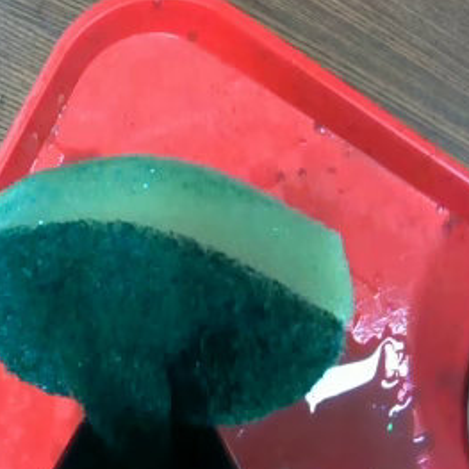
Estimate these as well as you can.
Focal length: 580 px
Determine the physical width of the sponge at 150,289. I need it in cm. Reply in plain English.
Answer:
It's about 5.3 centimetres across.
